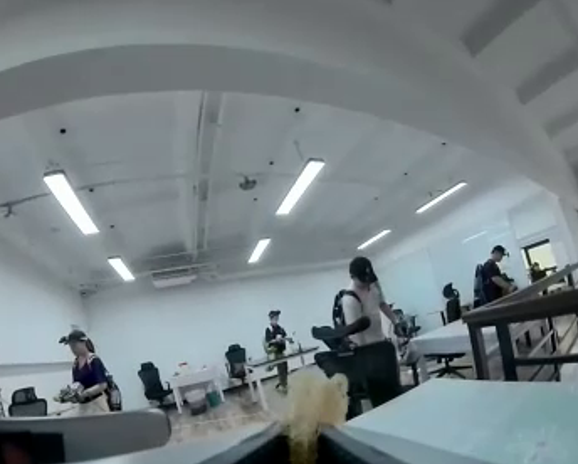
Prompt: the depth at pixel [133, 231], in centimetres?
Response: About 404.3 cm.

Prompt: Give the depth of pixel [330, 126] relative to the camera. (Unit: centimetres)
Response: About 340.0 cm.

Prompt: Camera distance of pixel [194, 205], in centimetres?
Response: About 396.8 cm.

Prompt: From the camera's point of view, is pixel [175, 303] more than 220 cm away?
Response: Yes.

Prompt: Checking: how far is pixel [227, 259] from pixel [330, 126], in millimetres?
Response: About 3701 mm.

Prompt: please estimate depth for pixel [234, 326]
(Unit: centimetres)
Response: About 530.8 cm.

